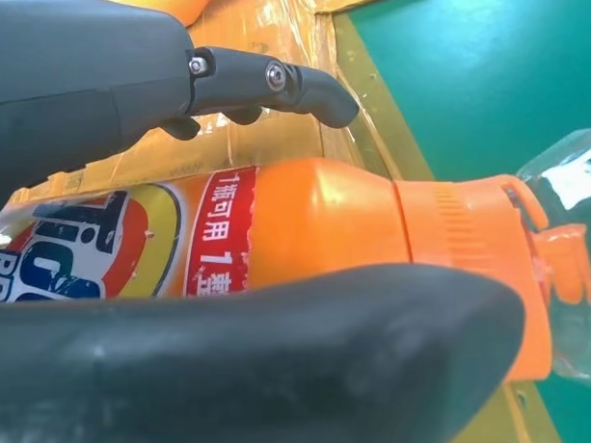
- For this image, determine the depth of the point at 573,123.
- Approximately 7.3 in
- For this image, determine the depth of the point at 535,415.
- Approximately 5.0 in
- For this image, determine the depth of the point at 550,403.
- Approximately 5.1 in
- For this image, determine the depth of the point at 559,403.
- Approximately 5.1 in
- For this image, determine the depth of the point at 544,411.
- Approximately 5.0 in
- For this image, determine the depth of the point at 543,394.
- Approximately 5.1 in
